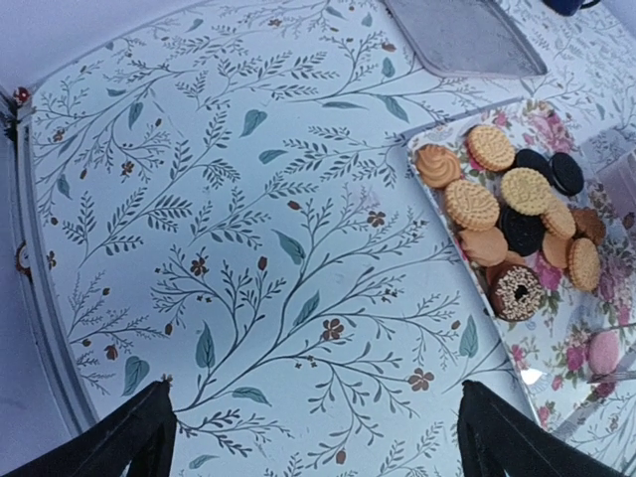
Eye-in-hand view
Prompt: What movement along the gripper's own three axes takes its tips to the floral plate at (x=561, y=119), in cm? Use signs: + is right and up and forward.
Response: (+29.3, +7.4, +28.1)

Prompt: Should the hand be moved left or right to match up with the cookies?
Response: right

Prompt: How far ahead of the fingertips, along the gripper's axis, is the cookies, in cm?
Response: 17.1

